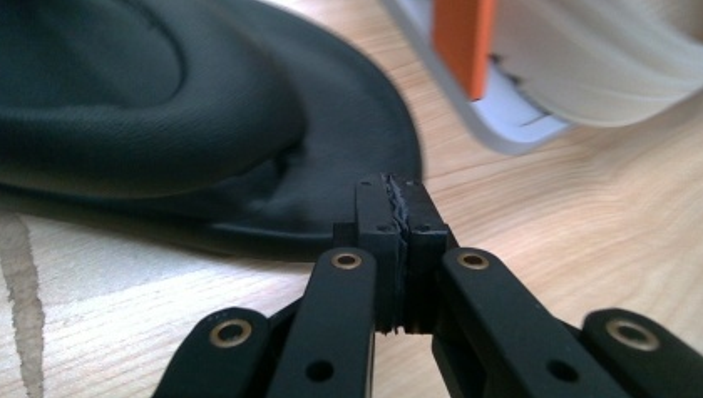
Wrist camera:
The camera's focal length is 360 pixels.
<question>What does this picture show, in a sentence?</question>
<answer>A black gripper is held above a light wood-grain surface, near a padded black item and a pale plastic item with an orange piece.</answer>
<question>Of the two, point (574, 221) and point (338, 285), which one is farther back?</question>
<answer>point (574, 221)</answer>
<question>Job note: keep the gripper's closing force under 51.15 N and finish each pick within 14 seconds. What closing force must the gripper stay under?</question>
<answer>51.15 N</answer>
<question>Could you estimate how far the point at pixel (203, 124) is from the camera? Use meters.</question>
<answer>0.097</answer>
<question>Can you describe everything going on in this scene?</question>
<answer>A black two-fingered gripper with brass-coloured rings at its joints reaches in from the bottom over a pale wood-grain surface. A smooth, padded black item with a flat rounded edge fills the upper left, and a pale plastic item with an orange part sits at the upper right. A greyish worn strip runs along the surface at the lower left.</answer>
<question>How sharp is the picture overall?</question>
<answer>Somewhat soft, with blurry areas</answer>
